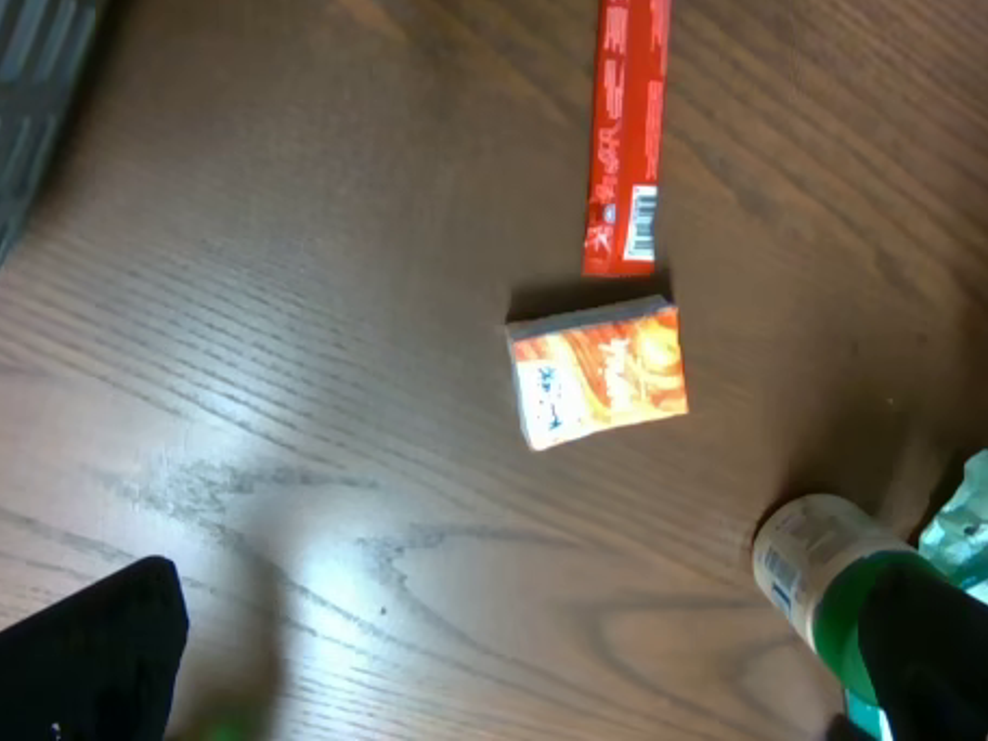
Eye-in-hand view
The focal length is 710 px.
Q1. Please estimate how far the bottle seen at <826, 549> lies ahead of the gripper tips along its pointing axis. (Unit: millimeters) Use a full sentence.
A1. In the pointing direction, the distance still to close between the jaws and the bottle seen at <826, 549> is 181 mm.

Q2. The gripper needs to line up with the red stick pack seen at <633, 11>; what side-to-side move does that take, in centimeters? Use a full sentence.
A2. The left-right offset of the red stick pack seen at <633, 11> with respect to the end effector is 4.8 cm right.

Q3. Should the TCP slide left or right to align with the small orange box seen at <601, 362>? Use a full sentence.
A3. With the gripper as reference, the small orange box seen at <601, 362> sits to the right.

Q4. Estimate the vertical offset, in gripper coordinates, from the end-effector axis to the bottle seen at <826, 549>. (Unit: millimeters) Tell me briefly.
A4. The gripper should go 153 mm down.

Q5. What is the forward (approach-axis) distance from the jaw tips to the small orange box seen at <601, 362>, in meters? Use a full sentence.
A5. Looking down the gripper's axis, the fingertips are behind the small orange box seen at <601, 362> by 0.194 m.

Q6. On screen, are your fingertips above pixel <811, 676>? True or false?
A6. True.

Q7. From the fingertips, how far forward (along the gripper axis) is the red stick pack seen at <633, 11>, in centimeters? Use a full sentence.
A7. The remaining forward travel before the fingers are even with the red stick pack seen at <633, 11> is 24.6 cm.

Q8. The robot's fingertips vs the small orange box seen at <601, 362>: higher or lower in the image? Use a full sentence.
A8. In the image, the robot's fingertips appear lower than the small orange box seen at <601, 362>.

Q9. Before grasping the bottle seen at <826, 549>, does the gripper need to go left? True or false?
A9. false

